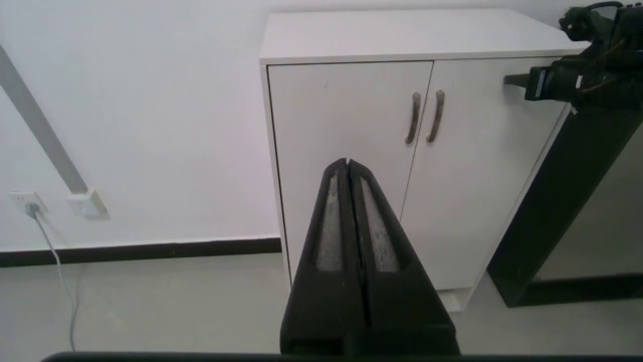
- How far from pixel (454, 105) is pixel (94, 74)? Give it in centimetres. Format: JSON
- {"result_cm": 72.7}
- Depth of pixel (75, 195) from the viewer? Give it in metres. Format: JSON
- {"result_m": 0.881}
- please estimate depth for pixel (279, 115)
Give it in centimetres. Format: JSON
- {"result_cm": 48.9}
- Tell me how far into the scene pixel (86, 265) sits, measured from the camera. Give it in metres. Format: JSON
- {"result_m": 1.069}
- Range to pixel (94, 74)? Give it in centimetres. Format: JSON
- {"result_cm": 70.1}
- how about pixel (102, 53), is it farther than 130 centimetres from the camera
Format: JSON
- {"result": false}
